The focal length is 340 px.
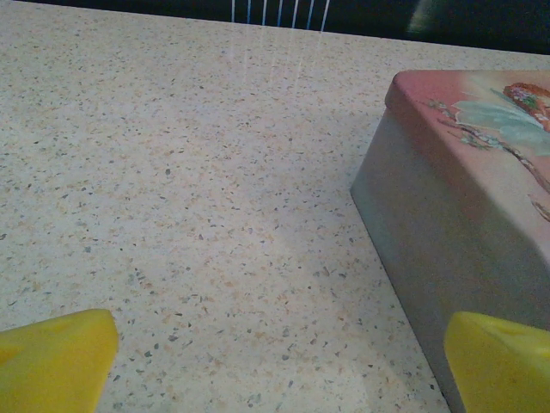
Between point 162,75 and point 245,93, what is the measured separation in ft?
0.249

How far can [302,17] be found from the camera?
402 millimetres

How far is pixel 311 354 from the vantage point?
158 millimetres

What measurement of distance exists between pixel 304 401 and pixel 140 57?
313mm

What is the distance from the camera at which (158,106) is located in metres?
0.266

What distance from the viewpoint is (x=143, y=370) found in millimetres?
146

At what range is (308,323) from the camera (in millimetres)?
168

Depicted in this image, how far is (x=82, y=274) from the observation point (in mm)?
170

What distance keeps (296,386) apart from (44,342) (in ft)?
0.360

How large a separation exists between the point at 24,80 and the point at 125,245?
19.2 centimetres

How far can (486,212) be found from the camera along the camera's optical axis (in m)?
0.119

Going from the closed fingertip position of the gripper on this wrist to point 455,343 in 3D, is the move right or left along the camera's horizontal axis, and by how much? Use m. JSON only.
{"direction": "right", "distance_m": 0.047}

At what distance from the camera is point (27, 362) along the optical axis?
2.52 inches

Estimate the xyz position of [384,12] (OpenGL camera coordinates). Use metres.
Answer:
(0.136, 0.239, -0.410)

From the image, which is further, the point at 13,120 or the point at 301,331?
the point at 13,120

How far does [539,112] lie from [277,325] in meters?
0.164

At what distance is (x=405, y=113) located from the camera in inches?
6.27

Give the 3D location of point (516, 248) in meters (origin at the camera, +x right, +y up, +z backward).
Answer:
(0.080, -0.014, -0.110)

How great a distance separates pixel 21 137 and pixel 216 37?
0.214 metres

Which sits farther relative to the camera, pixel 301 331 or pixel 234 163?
pixel 234 163

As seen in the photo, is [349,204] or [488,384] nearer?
[488,384]

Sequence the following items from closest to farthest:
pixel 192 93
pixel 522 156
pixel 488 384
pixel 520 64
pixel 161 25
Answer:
pixel 488 384 < pixel 522 156 < pixel 192 93 < pixel 161 25 < pixel 520 64

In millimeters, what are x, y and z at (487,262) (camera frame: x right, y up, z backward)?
(78, -21, -122)

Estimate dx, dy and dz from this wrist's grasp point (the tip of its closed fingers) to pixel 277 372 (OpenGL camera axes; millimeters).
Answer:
(0, -41, -58)

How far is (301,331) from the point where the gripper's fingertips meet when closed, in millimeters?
78

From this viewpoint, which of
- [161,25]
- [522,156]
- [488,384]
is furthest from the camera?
[161,25]

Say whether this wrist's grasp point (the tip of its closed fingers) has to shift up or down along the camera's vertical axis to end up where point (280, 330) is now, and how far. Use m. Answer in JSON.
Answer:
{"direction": "down", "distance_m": 0.027}
